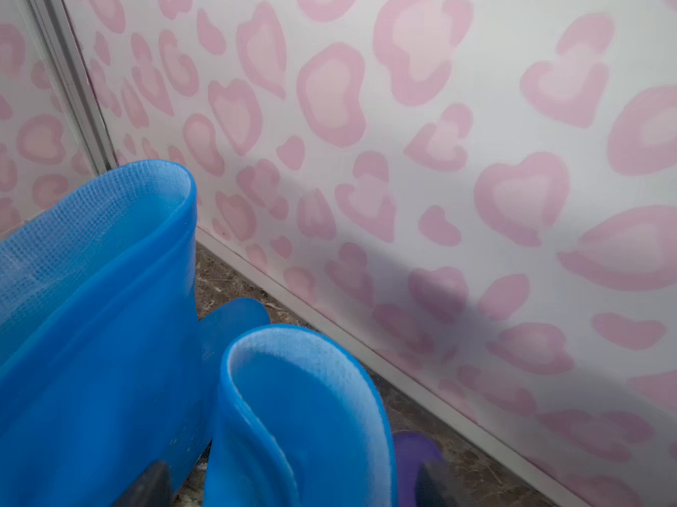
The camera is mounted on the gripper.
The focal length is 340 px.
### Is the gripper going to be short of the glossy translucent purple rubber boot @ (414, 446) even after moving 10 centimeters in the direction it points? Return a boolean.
True

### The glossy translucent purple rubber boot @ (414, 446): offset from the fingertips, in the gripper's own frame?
Right by 11.3 centimeters, down by 17.8 centimeters, forward by 15.8 centimeters

